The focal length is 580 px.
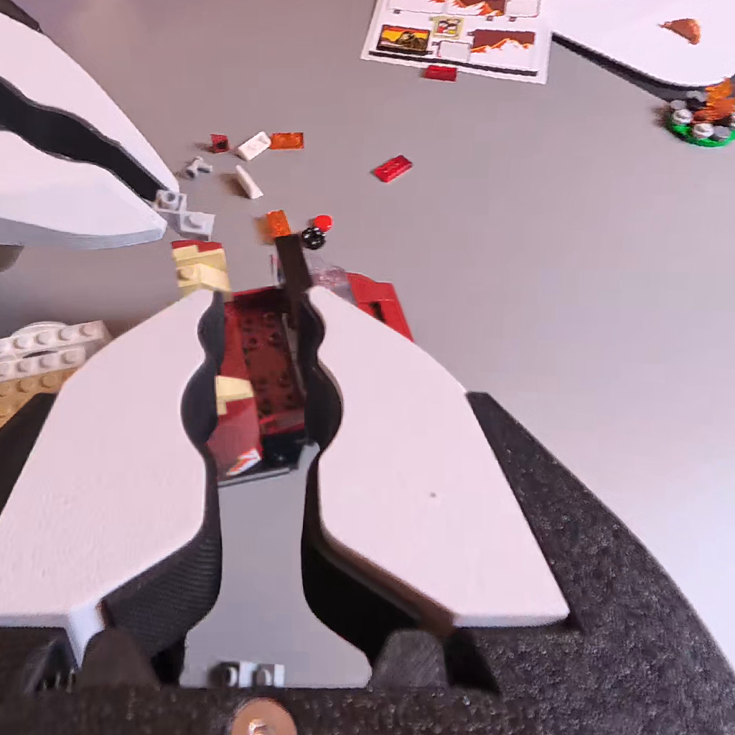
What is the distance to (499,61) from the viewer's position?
0.321m

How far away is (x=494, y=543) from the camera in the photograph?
0.250 ft

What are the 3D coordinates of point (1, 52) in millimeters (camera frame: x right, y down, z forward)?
(-95, -82, 130)

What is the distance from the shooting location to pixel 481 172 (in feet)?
0.926

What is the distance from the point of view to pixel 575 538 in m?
0.079

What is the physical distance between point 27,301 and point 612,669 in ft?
0.775

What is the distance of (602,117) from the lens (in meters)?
0.307

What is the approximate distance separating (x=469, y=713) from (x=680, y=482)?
0.630 ft

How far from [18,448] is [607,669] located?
3.02 inches

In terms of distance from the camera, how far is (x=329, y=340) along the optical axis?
0.354 ft

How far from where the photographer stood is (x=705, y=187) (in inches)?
11.46

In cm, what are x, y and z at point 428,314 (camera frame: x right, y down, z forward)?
(2.2, -2.3, 24.2)

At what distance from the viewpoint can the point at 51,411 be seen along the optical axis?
0.084 metres

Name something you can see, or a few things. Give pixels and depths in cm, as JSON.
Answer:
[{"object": "red cab", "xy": [270, 383], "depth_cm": 18.2}]
